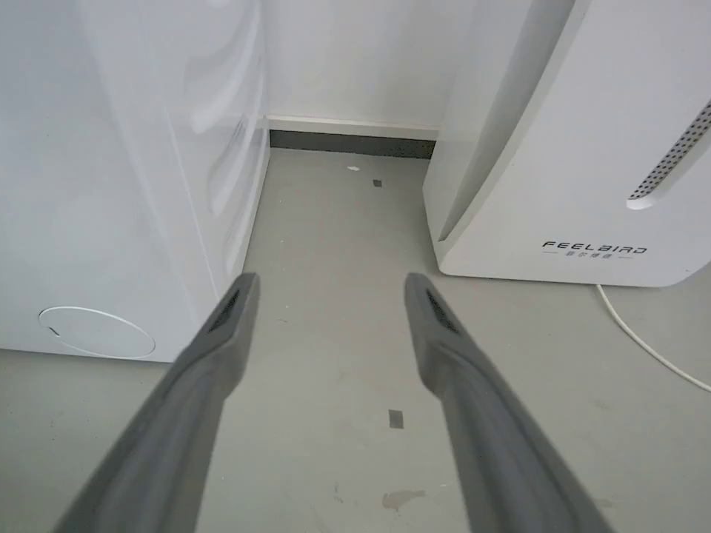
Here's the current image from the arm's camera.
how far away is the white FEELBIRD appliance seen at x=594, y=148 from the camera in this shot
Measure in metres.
Estimated at 0.384 m.

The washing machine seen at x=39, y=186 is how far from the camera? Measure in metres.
Depth: 0.211 m.

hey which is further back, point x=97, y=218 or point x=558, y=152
The more distant is point x=558, y=152.

